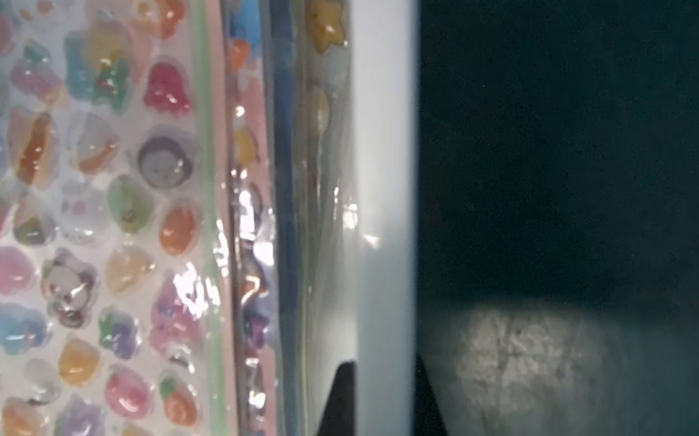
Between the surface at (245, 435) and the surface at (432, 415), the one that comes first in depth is the surface at (432, 415).
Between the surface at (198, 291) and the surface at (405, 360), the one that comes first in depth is the surface at (405, 360).
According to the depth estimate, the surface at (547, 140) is 0.124 m from the camera.
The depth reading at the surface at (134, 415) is 0.130 m.
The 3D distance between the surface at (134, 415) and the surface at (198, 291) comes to 0.037 m.
